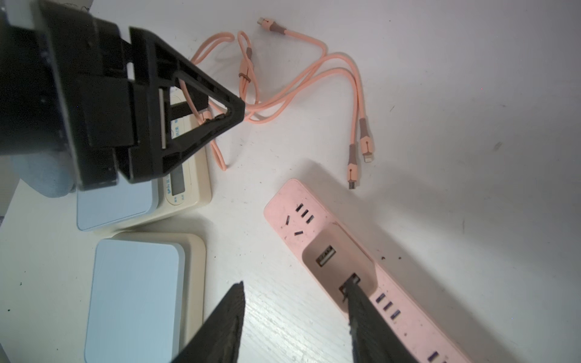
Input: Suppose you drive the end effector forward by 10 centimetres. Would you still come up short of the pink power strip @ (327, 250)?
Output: no
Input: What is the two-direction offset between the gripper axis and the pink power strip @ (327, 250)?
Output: In the tool frame, pointing the fingers straight at the pink power strip @ (327, 250) calls for a shift of 2.6 centimetres to the right and 2.8 centimetres down.
